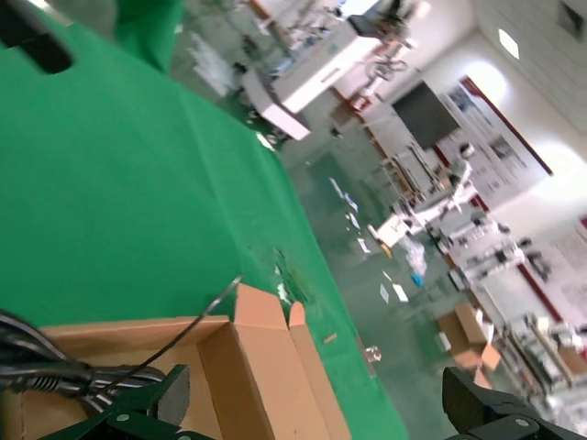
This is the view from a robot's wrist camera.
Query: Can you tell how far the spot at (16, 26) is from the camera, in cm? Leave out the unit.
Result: 20.4
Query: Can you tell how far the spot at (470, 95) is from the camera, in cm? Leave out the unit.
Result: 631.5
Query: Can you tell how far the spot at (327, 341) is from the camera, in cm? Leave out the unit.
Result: 58.7
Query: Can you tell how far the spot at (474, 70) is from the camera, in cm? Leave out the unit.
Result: 617.6
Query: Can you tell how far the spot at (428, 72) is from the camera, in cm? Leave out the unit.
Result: 638.0
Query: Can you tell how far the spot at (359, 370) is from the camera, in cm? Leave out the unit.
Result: 61.1
